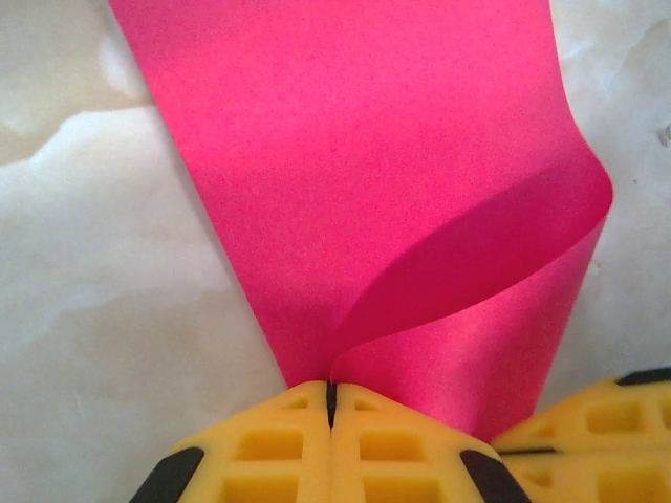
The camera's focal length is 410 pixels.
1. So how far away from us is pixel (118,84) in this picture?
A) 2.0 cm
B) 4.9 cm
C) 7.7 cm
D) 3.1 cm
C) 7.7 cm
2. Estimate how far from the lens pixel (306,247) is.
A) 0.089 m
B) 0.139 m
A) 0.089 m
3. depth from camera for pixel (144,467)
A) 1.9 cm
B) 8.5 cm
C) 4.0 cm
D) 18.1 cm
B) 8.5 cm
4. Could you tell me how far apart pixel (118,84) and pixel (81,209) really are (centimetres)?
2.4 cm
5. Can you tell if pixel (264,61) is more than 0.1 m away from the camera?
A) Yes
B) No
B) No
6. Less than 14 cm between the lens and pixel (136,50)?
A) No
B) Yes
B) Yes
